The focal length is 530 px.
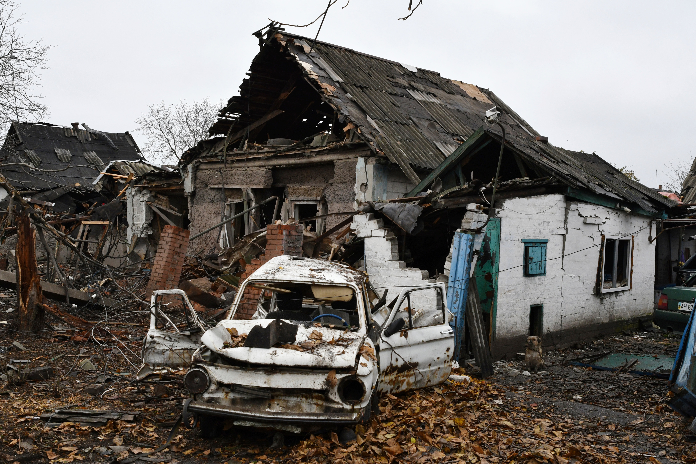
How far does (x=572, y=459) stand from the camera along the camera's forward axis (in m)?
4.40

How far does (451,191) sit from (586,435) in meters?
4.37

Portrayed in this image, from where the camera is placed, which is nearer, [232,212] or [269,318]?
[269,318]

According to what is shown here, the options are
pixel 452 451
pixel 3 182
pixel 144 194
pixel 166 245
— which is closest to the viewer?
pixel 452 451

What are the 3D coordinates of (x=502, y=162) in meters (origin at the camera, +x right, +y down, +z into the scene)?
(3.04, -1.38, 10.41)

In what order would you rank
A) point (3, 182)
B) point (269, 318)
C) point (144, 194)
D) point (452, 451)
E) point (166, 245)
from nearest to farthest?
point (452, 451)
point (269, 318)
point (3, 182)
point (166, 245)
point (144, 194)

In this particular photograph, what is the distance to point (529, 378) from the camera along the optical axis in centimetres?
749

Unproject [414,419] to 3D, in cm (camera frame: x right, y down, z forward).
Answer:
(62, 175, 494)

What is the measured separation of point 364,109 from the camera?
11.2 m

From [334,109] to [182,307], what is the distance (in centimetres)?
489

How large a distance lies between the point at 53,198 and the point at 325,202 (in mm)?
17371

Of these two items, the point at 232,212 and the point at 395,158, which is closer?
the point at 395,158

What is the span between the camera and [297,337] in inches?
184

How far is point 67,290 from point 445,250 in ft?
22.4

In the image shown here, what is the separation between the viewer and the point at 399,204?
28.6 ft

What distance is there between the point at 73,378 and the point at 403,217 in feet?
16.5

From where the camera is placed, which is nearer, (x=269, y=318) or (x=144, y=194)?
(x=269, y=318)

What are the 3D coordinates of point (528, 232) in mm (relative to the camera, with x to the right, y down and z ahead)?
(2911, 15, 8539)

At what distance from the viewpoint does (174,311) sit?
28.3 feet

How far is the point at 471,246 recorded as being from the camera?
7703 mm

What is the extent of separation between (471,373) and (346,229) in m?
3.65

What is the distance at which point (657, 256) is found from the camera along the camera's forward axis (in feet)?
46.4

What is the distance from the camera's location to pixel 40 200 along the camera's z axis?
893 inches
